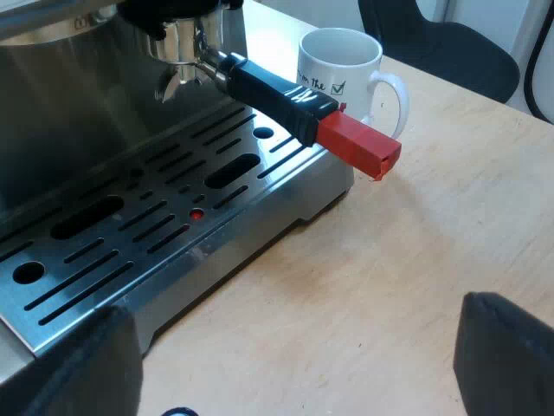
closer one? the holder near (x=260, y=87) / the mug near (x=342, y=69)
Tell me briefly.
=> Going with the holder.
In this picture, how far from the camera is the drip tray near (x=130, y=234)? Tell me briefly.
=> About 36.7 cm from the camera.
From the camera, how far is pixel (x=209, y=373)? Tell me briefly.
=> 35.7 cm or so.
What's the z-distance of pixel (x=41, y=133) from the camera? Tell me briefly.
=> Close to 36.1 cm.
